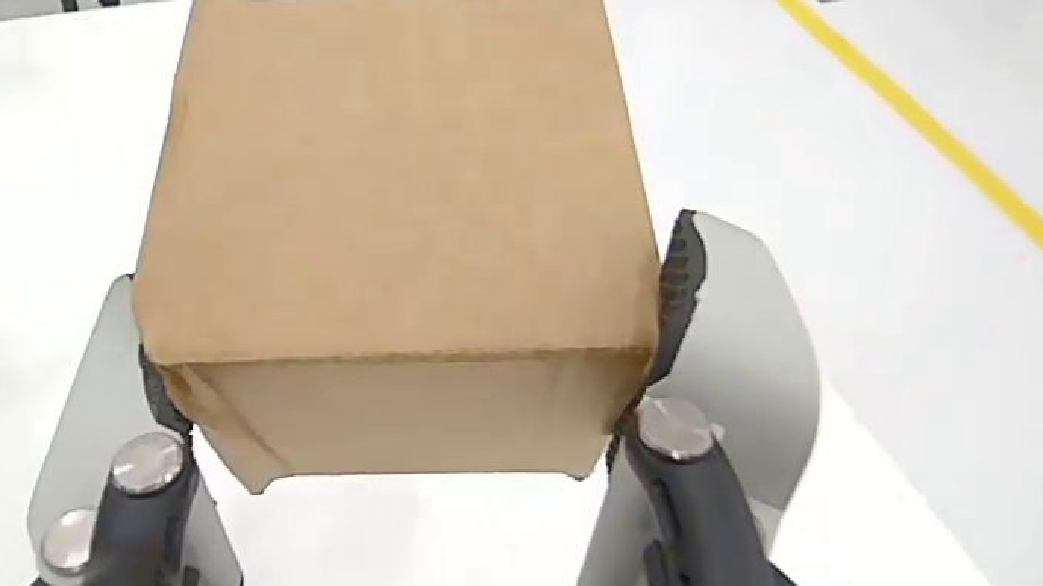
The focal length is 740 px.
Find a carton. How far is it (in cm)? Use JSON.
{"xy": [397, 217], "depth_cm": 10.5}
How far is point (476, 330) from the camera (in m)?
0.098
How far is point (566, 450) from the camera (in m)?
0.124
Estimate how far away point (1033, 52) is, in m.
2.167
